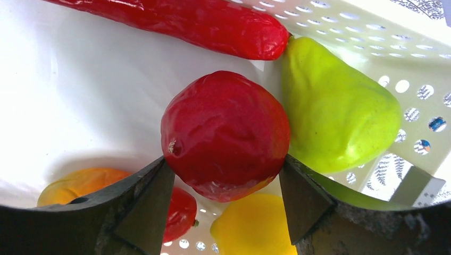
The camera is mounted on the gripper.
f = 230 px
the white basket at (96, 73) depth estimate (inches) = 6.2
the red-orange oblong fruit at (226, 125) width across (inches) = 2.5
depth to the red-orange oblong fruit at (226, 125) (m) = 0.104
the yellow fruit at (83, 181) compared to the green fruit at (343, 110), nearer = green fruit
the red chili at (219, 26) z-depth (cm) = 13.3
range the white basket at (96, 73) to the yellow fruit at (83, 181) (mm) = 77
